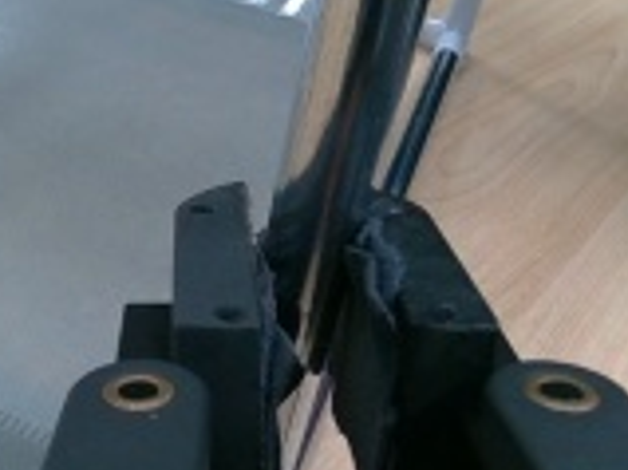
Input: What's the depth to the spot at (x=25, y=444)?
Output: It's roughly 16.3 centimetres from the lens.
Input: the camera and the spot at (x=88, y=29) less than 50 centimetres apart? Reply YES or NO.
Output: YES
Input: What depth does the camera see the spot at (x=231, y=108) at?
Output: It's roughly 27.8 centimetres from the lens.
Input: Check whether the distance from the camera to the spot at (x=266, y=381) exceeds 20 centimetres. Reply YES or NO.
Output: NO
